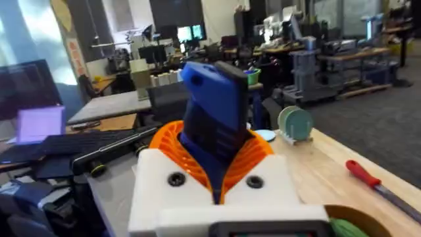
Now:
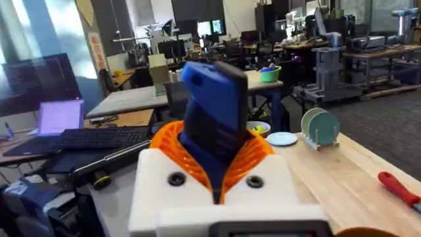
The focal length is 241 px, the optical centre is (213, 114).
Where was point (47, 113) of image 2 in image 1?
[26, 121]
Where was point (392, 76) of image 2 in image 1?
[364, 77]
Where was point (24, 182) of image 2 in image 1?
[16, 182]
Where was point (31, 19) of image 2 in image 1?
[5, 25]
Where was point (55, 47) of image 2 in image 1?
[31, 54]
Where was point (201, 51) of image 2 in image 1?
[182, 56]
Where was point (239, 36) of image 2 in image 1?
[219, 41]
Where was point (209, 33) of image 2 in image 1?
[190, 38]
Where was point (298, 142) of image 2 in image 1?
[277, 138]
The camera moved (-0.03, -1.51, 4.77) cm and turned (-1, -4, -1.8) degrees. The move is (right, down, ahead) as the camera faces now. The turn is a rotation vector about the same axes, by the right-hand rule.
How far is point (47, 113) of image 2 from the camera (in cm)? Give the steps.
Match in image 1: (26, 121)
Lens distortion: small
Without the rotation = (26, 121) rotated by (1, 4, 1.8) degrees = (52, 111)
Parallax in x = 52 - 47 = 5 px, too small to triangulate
Depth by eye ≈ 169.6 cm
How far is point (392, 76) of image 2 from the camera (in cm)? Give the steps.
Match in image 1: (364, 77)
Lens distortion: small
Without the rotation = (364, 77) rotated by (1, 4, 1.8) degrees = (390, 76)
Parallax in x = 390 - 392 = -2 px, too small to triangulate
Depth by eye ≈ 417.9 cm
